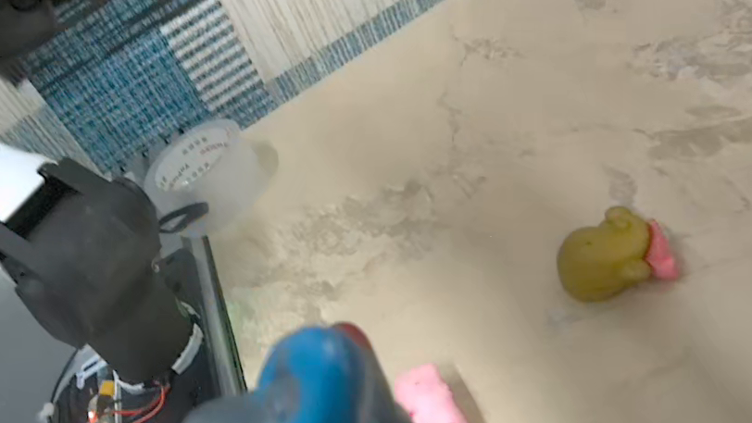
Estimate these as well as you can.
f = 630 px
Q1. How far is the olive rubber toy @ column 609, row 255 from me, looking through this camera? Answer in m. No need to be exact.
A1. 0.31

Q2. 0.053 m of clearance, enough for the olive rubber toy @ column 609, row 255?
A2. Yep

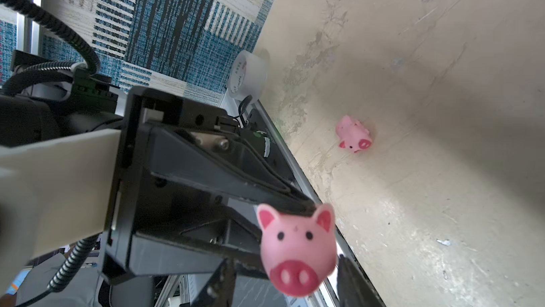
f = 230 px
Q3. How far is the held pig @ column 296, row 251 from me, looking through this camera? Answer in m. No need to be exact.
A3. 0.09

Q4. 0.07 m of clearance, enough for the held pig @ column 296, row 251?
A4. Yep

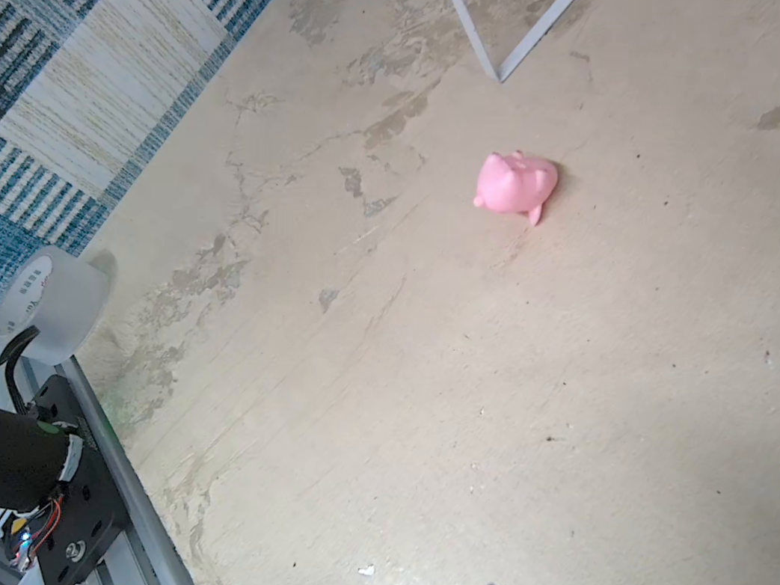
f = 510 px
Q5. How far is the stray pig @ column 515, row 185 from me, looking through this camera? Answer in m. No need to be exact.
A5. 0.26

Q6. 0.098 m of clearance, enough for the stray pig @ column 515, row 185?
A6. Yep

